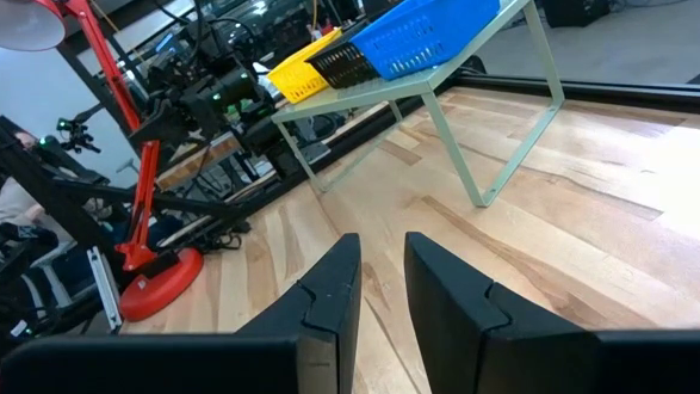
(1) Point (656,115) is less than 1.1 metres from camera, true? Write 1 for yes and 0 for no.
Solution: 1
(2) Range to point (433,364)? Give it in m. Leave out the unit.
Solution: 0.084
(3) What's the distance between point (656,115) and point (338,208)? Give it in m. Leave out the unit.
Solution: 0.489
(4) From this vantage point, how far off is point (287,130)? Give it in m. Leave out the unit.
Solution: 0.705
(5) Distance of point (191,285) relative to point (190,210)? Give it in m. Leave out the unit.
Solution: 0.145
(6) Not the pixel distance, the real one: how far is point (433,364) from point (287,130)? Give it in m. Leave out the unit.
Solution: 0.653
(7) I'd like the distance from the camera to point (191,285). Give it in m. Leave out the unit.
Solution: 0.733
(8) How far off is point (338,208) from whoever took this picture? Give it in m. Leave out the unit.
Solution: 0.724
